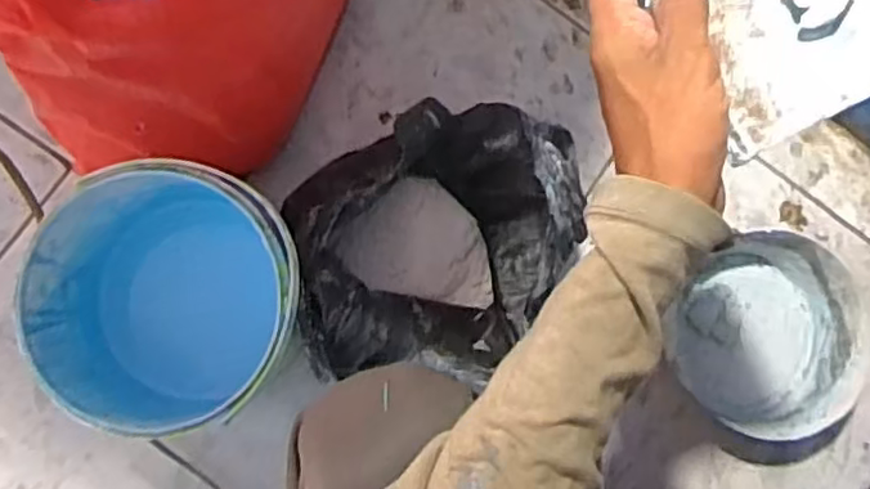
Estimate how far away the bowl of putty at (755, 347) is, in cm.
74.6
